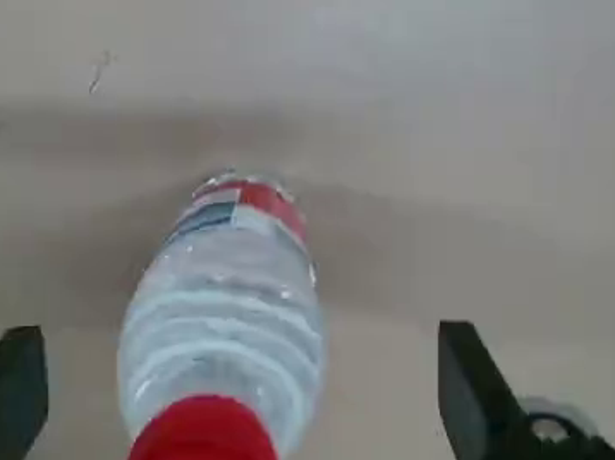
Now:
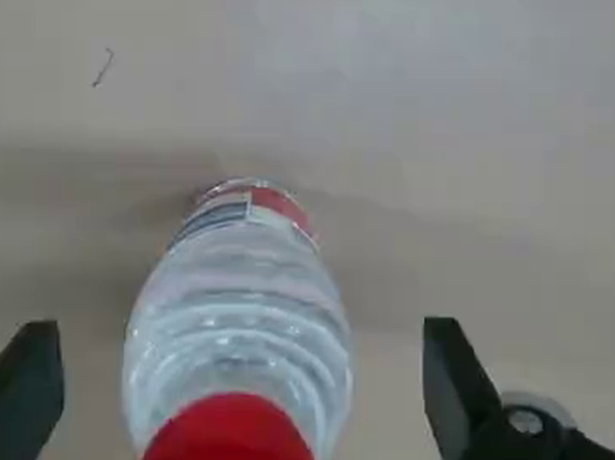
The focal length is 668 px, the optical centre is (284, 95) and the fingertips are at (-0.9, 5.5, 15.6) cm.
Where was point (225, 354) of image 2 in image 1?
[210, 351]
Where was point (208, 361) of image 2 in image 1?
[193, 357]
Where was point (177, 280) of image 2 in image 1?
[165, 284]
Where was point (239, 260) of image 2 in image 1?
[222, 266]
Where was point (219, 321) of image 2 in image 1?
[202, 325]
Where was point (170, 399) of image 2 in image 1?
[159, 391]
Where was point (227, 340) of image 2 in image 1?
[212, 337]
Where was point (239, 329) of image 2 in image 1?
[220, 332]
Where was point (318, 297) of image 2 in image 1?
[296, 302]
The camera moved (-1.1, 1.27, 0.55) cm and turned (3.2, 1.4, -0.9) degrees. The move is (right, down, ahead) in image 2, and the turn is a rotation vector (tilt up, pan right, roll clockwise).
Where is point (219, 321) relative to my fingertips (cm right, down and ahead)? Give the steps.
In image 1: (202, 325)
Lens distortion: small
Without the rotation = (202, 325) rotated by (-3.2, -1.4, 0.9) degrees = (179, 367)
Disparity in y = 367 - 321 = 46 px
Pixels from centre = 367 - 95 = 272 px
Depth = (focal length × move down - pixels from centre × move ahead) / disparity = (668 × 1.27 - 272 × 0.55) / 46 = (848.36 - 149.6) / 46 = 698.76 / 46 = 15.2 cm
Right of the camera = (x - centre x) × depth / focal length = (219 - 284) × 15.2 / 668 = -1.5 cm
Down from the camera = (y - centre y) × depth / focal length = (321 - 95) × 15.2 / 668 = 5.1 cm
From the fingertips = (right, down, depth) - fingertips = (-1.5, 5.1, 15.2) - (-0.9, 5.5, 15.6) = (-0.6, -0.4, -0.4) cm
Between the fingers? yes
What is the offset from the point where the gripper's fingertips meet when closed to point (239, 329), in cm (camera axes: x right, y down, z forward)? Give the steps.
In image 1: (220, 332)
Lens distortion: small
Without the rotation = (220, 332) rotated by (-3.2, -1.4, 0.9) degrees = (198, 374)
Disparity in y = 374 - 329 = 45 px
Pixels from centre = 374 - 95 = 279 px
Depth = (focal length × move down - pixels from centre × move ahead) / disparity = (668 × 1.27 - 279 × 0.55) / 45 = (848.36 - 153.45) / 45 = 694.91 / 45 = 15.4 cm
Right of the camera = (x - centre x) × depth / focal length = (239 - 284) × 15.4 / 668 = -1.0 cm
Down from the camera = (y - centre y) × depth / focal length = (329 - 95) × 15.4 / 668 = 5.4 cm
From the fingertips = (right, down, depth) - fingertips = (-1.0, 5.4, 15.4) - (-0.9, 5.5, 15.6) = (-0.1, -0.1, -0.2) cm
Between the fingers? yes
